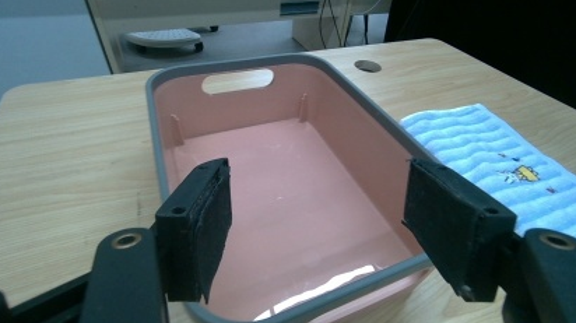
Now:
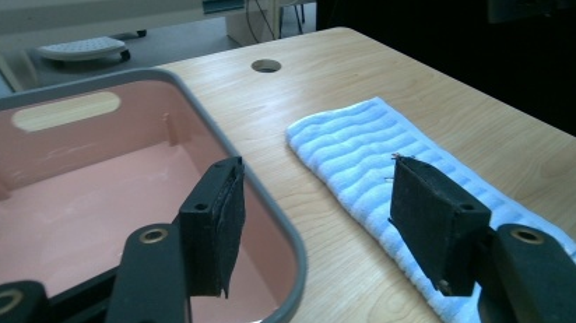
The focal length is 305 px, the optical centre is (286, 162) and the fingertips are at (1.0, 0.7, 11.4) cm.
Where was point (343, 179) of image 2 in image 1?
[457, 167]
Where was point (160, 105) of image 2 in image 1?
[302, 86]
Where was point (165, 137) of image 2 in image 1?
[296, 114]
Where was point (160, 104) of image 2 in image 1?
[302, 84]
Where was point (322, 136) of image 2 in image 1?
[433, 130]
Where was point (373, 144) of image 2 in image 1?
[481, 143]
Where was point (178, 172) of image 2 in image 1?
[309, 145]
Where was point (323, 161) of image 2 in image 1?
[438, 150]
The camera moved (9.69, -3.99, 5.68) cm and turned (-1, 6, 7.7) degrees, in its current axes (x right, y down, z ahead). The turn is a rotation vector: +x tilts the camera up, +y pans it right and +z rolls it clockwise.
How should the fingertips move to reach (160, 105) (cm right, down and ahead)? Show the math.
Same point in image 1: (302, 86)
Lens distortion: small
Corrected for the turn = (302, 86) rotated by (1, -6, -7.7) degrees = (259, 81)
Disparity in x = 259 - 160 = 99 px
Pixels from centre = 259 - 286 = -27 px
Depth = (focal length * move right - pixels from centre * move ahead) / disparity = (305 * 9.69 - (-27) * 5.68) / 99 = (2955.45 - (-153.36)) / 99 = 3108.81 / 99 = 31.4 cm
Right of the camera: about -13.2 cm
Down from the camera: about -5.9 cm
Offset = (right, down, depth) - fingertips = (-13.2, -5.9, 31.4) - (1.0, 0.7, 11.4) = (-14.2, -6.6, 20.0) cm
Would closing now pinch that exact spot? no
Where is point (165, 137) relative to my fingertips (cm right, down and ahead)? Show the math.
Same point in image 1: (296, 114)
Lens distortion: small
Corrected for the turn = (296, 114) rotated by (1, -6, -7.7) degrees = (257, 110)
Disparity in x = 257 - 165 = 92 px
Pixels from centre = 257 - 286 = -29 px
Depth = (focal length * move right - pixels from centre * move ahead) / disparity = (305 * 9.69 - (-29) * 5.68) / 92 = (2955.45 - (-164.72)) / 92 = 3120.17 / 92 = 33.9 cm
Right of the camera: about -13.6 cm
Down from the camera: about -2.8 cm
Offset = (right, down, depth) - fingertips = (-13.6, -2.8, 33.9) - (1.0, 0.7, 11.4) = (-14.6, -3.5, 22.5) cm
Would closing now pinch that exact spot? no
